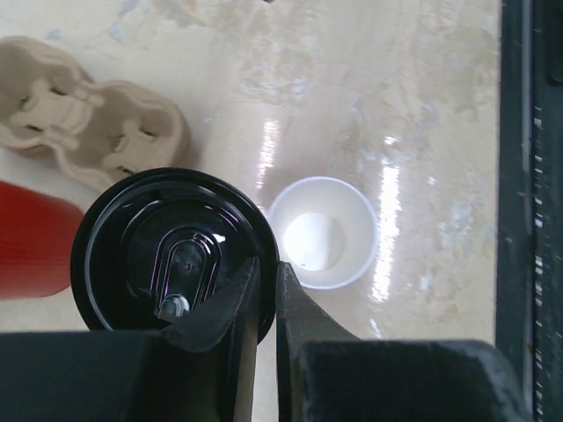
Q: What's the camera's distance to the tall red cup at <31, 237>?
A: 27.3 cm
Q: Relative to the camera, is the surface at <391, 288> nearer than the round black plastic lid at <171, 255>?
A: no
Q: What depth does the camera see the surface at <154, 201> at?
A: 15.5 cm
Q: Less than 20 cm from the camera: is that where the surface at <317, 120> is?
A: no
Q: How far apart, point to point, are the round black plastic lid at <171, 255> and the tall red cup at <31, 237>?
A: 18.9 cm
